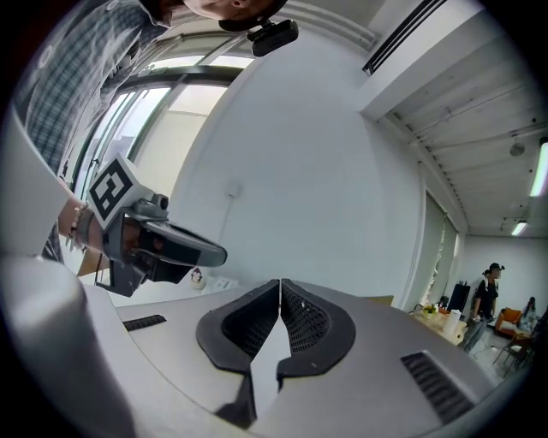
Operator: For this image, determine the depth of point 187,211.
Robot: That's 70.7 centimeters.
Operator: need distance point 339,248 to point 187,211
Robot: Somewhere around 104.1 centimeters.
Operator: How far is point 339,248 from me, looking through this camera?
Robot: Roughly 84.9 centimeters from the viewpoint.
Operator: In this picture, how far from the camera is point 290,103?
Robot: Estimated at 82.1 centimeters.
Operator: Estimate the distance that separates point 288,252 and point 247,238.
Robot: Estimated: 26.4 centimeters.
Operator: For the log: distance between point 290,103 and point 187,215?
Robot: That's roughly 111.5 centimeters.
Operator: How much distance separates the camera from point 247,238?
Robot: Somewhere near 75.6 centimeters.
